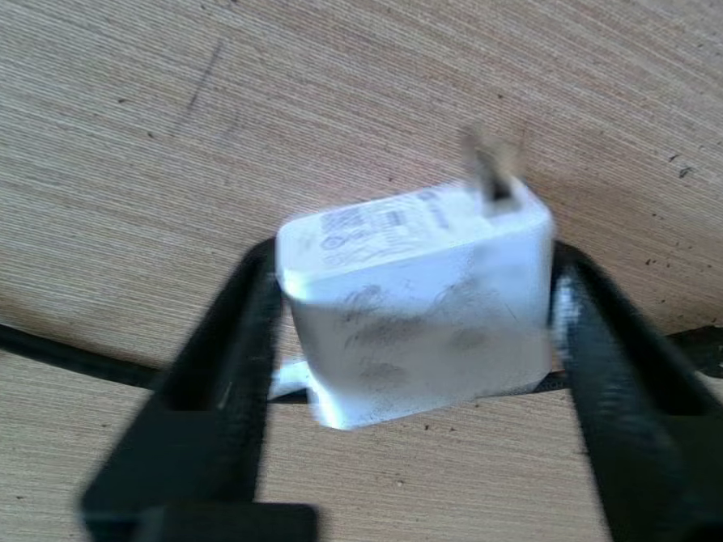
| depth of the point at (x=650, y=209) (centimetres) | 14.5 |
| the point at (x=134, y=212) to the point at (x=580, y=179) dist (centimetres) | 11.5 |
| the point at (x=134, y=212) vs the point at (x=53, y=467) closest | point at (x=134, y=212) |
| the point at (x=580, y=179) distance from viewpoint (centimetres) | 13.8 |
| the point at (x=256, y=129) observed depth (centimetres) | 12.3 |
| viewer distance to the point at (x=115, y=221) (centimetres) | 13.2 |
